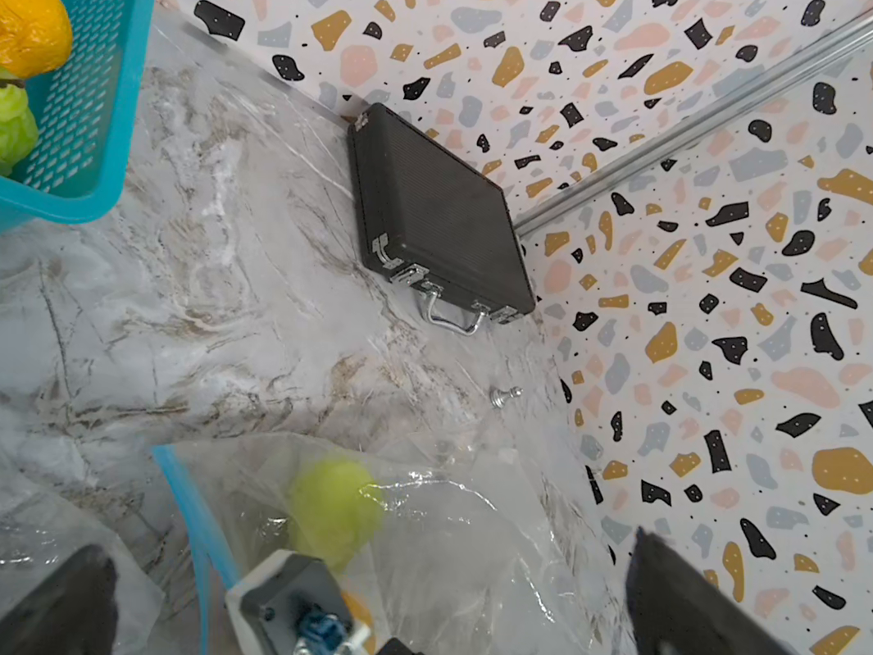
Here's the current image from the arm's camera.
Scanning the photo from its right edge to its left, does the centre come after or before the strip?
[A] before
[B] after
A
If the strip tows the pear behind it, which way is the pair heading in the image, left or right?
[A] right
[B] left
B
